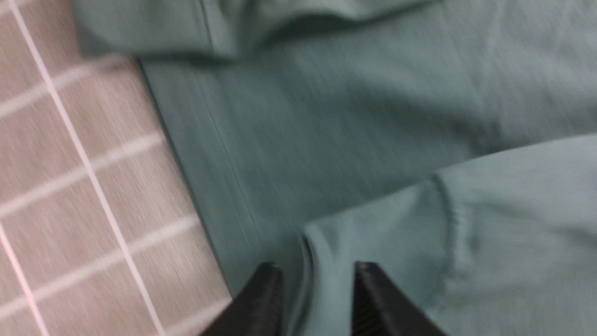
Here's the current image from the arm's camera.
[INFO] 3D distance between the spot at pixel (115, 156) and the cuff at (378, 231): 12.7 centimeters.
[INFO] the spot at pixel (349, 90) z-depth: 21.8 centimeters.
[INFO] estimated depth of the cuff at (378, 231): 21.4 centimeters.
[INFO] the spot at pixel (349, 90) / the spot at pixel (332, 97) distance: 0.9 centimeters.
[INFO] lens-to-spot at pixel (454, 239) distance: 21.3 centimeters.
